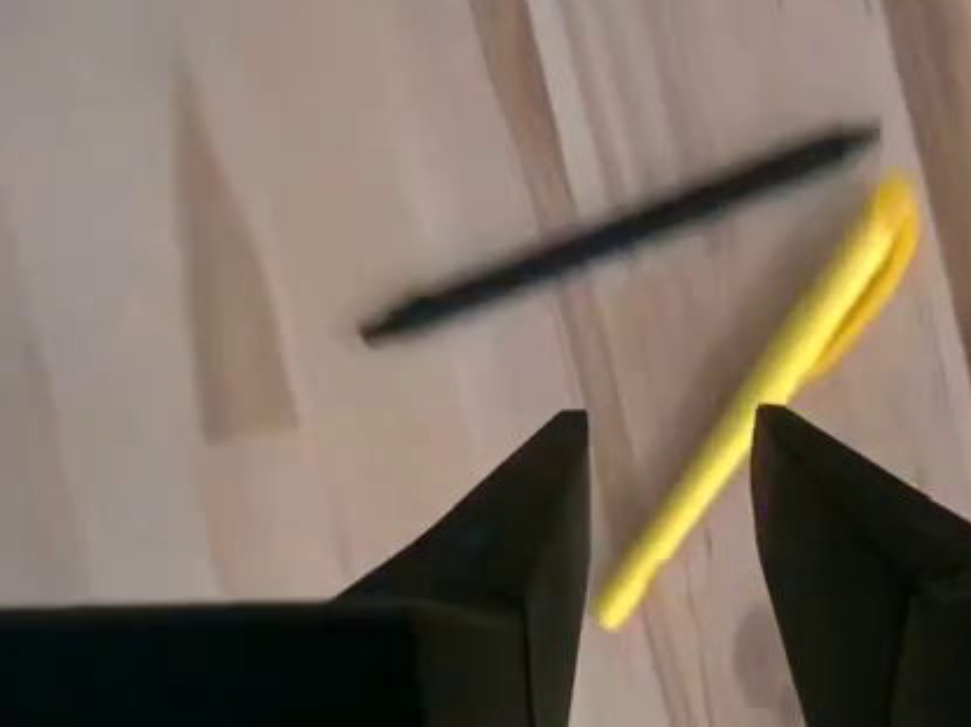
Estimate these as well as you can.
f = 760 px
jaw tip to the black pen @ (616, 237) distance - 9 centimeters.
